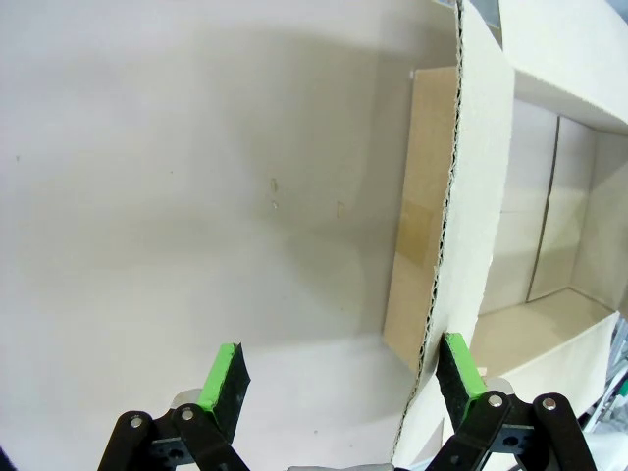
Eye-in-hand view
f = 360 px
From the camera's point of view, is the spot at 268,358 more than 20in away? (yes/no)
No

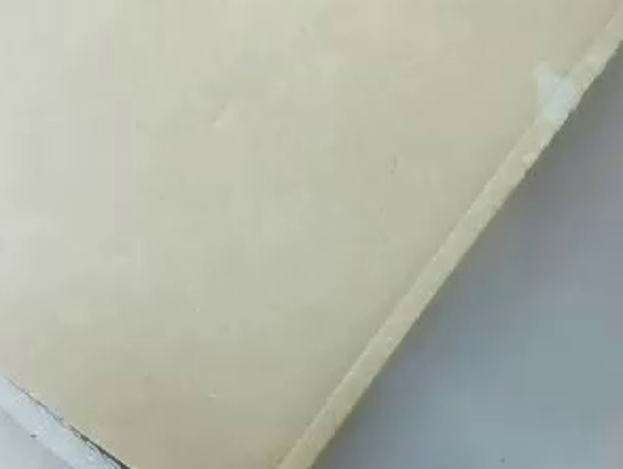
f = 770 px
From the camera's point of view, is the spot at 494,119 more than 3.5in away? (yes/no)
Yes

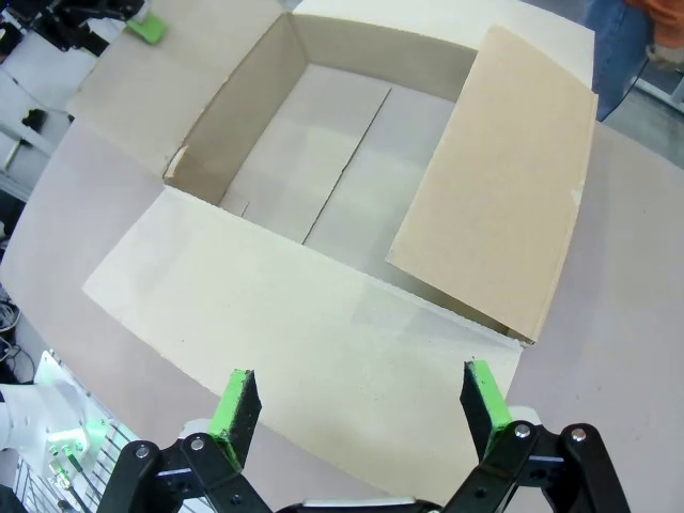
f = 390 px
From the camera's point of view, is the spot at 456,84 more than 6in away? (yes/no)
Yes

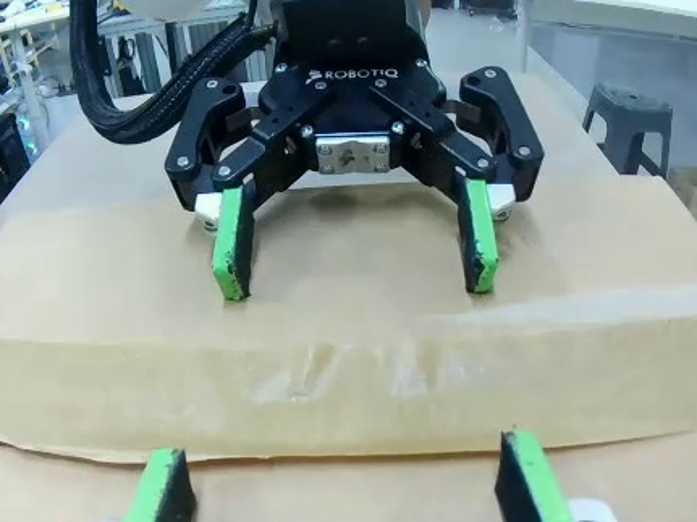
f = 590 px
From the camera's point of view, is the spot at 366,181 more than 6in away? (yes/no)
Yes

